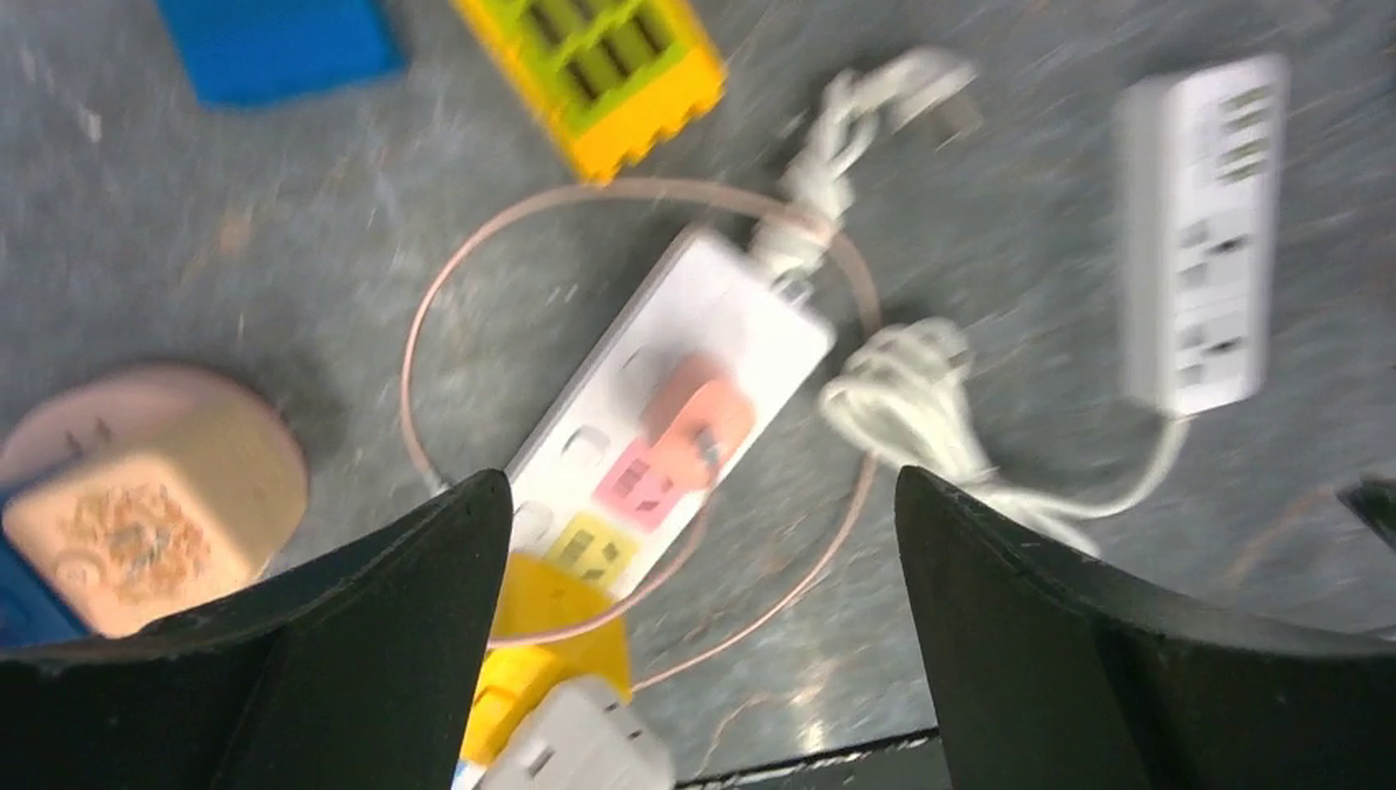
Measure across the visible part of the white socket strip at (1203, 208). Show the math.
Real size: about 15.7 cm
Opposite edges: (1203, 69), (1203, 410)
Size in the image = 410 - 69 = 341 px
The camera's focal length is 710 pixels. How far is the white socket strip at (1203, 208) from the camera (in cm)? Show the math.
Distance from the camera = focal length * real size / size in the image = 710 * 15.7 / 341 = 32.7 cm
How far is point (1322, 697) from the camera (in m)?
0.05
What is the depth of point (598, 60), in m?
0.25
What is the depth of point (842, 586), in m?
0.39
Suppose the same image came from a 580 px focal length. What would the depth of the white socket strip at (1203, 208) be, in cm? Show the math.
Distance from the camera = focal length * real size / size in the image = 580 * 15.7 / 341 = 26.7 cm
